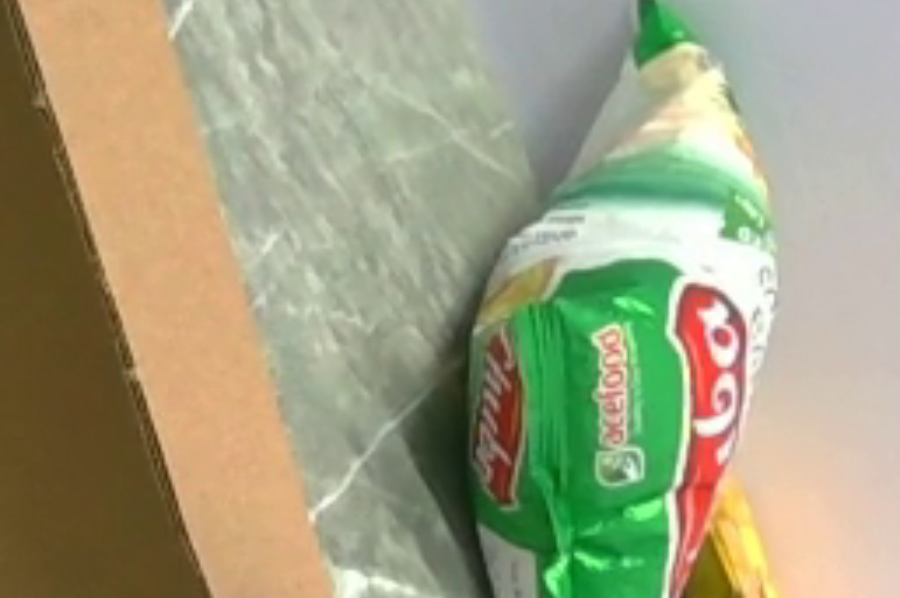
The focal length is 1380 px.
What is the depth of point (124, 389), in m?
0.141
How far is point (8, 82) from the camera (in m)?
0.141
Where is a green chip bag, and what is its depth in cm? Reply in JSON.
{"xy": [632, 302], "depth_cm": 41.1}
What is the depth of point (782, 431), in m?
0.668
